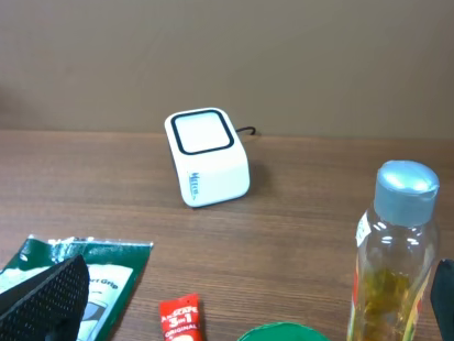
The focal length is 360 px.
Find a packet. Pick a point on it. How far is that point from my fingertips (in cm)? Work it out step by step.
Where the fingertips would meet: at (259, 276), depth ≈ 9.5 cm
Packet: at (179, 311), depth ≈ 29.4 cm
Ahead = object depth − fingertip depth = 29.4 − 9.5 = 19.9 cm
Right of the fingertips ≈ -6.7 cm
Down from the fingertips ≈ 10.3 cm
Straight-line distance = √(ahead² + right² + down²) = √(19.9² + (-6.7)² + 10.3²) = 23.4 cm
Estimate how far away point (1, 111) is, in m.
0.705
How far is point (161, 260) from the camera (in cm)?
36.5
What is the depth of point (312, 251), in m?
0.369
